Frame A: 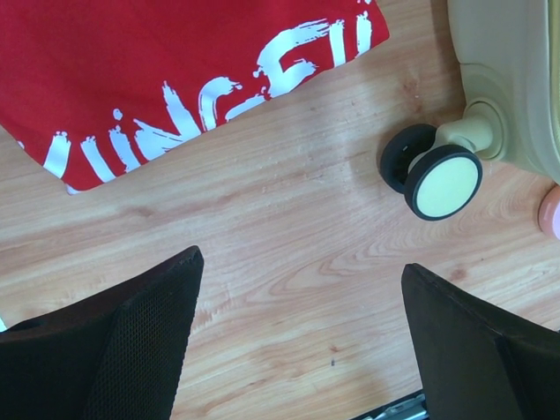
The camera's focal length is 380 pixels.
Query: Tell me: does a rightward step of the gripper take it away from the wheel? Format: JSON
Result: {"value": false}
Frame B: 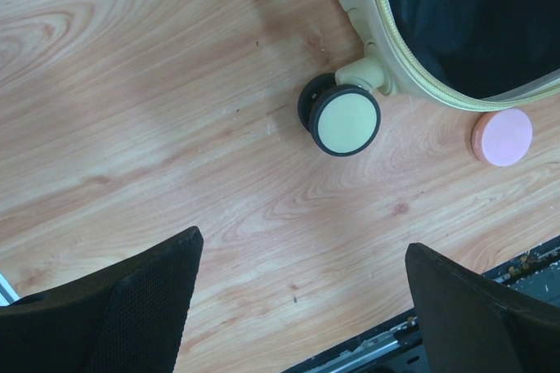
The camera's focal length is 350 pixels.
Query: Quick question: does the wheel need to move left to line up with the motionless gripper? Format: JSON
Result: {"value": true}
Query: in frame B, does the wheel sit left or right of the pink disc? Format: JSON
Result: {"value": "left"}
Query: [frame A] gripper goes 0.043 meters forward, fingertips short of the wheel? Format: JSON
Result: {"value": true}
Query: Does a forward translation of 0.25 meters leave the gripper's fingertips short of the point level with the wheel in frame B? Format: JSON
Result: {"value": false}
